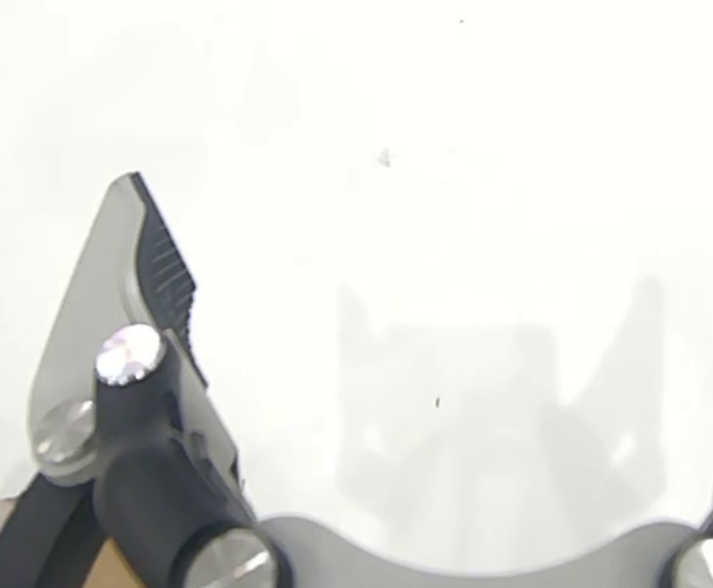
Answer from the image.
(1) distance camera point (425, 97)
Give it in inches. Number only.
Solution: 11.9
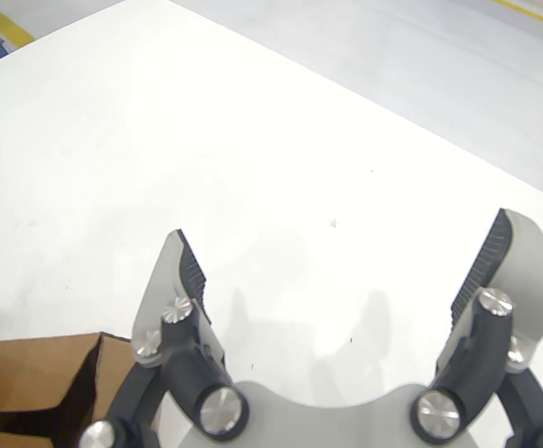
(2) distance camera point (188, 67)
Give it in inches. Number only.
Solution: 16.2
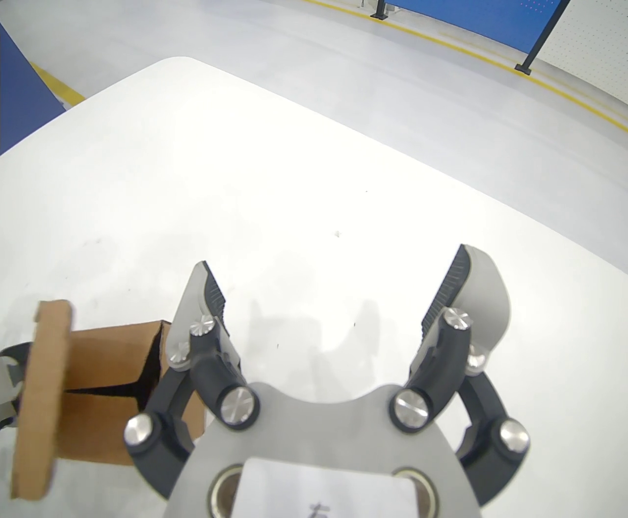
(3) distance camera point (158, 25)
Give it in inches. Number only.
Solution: 82.0
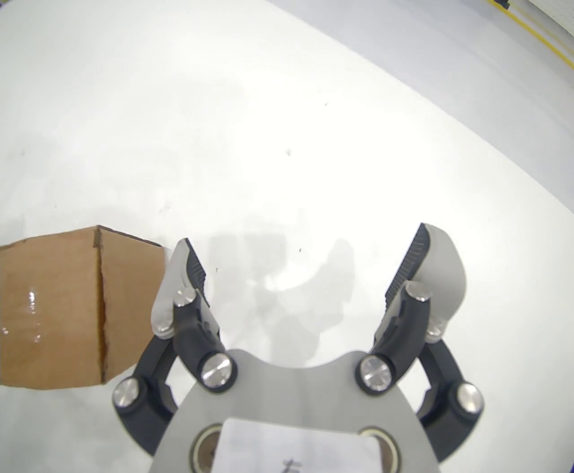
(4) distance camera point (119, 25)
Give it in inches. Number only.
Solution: 10.1
